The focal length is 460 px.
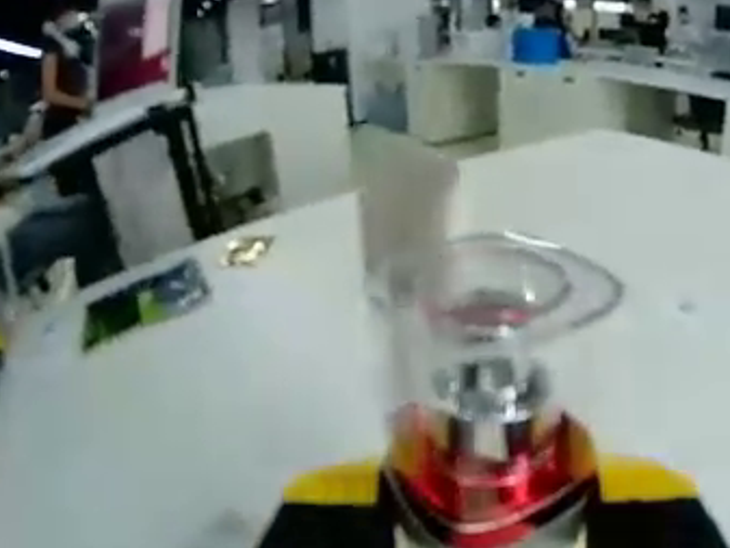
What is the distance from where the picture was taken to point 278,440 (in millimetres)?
273

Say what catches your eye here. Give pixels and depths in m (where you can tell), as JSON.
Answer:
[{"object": "white bottle", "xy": [492, 310]}, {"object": "tall white tube", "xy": [403, 204], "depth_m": 0.115}]

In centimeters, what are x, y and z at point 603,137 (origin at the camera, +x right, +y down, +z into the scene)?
(48.2, -28.8, 81.4)

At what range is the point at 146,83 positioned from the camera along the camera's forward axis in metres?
0.578

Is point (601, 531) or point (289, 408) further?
point (289, 408)

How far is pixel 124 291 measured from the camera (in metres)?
0.485

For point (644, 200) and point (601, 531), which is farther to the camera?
point (644, 200)

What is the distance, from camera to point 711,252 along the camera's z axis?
0.371 metres

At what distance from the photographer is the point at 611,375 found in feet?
0.866

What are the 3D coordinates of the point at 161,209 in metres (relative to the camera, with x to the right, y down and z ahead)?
(-0.845, -0.246, 1.704)

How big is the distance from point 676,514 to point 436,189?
0.090 m

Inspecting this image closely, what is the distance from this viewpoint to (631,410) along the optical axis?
235mm

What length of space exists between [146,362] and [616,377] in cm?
37.5

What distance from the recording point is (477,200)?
57.3cm

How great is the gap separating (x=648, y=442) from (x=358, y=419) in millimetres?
178

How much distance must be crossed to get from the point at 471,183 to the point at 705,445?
1.649 ft

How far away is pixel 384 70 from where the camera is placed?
4.028m

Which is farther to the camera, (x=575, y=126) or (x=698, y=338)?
(x=575, y=126)
